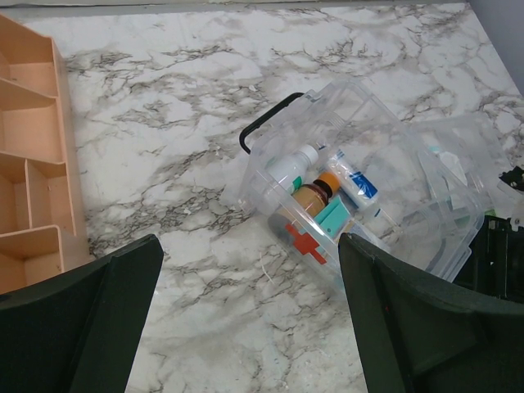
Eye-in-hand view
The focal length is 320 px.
Operator: A hand sweeping in sideways from the right side of the frame would come level with which one first, the black handle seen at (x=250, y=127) or the medicine kit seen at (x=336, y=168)?
Robot: The medicine kit
Operator: To narrow the gap between the medicine kit and the black handle by nudging only the black handle, which side of the black handle do you touch, right or left, in the camera's view?
Robot: Left
